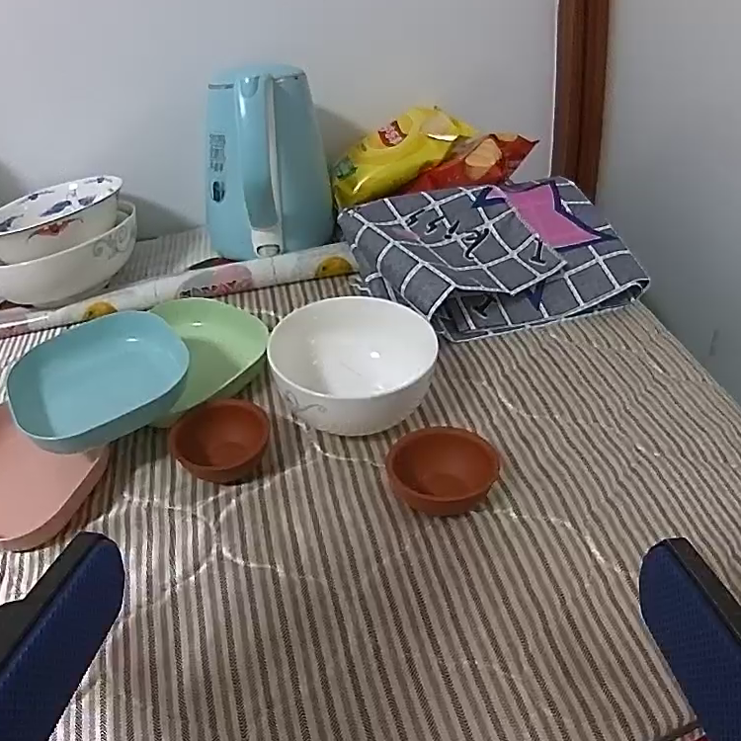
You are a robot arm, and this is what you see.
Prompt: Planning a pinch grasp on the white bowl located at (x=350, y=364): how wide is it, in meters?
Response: Around 0.118 meters across.

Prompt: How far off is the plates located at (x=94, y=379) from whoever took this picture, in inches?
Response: Close to 17.5 inches.

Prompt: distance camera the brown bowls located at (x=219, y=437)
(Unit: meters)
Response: The brown bowls located at (x=219, y=437) sits about 0.428 meters away.

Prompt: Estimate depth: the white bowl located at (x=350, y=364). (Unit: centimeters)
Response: Estimated at 47.7 centimeters.

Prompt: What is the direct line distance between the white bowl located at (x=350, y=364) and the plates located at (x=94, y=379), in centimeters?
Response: That's roughly 20.7 centimeters.

